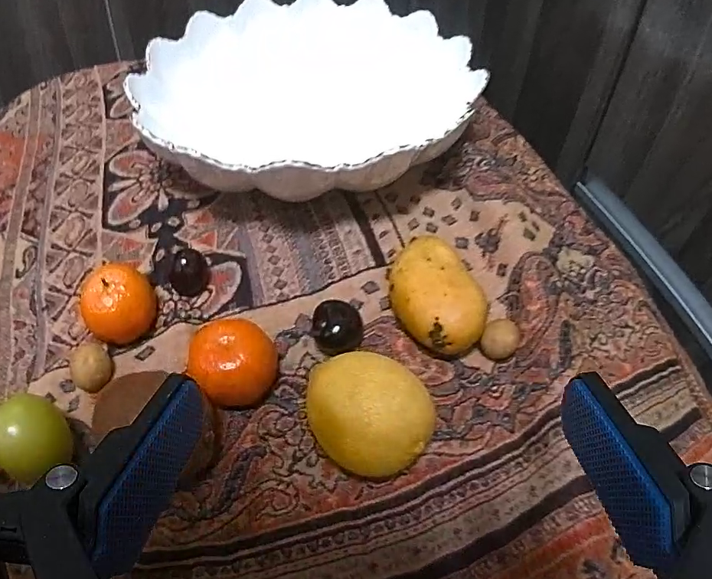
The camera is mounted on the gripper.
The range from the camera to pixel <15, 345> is 249 millimeters.
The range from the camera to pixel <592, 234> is 313 millimeters.
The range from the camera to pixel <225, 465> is 221 millimeters.
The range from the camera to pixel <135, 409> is 190 millimeters.
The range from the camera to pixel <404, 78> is 392 millimeters.
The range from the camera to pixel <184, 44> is 367 millimeters.
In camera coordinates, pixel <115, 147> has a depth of 362 millimeters.
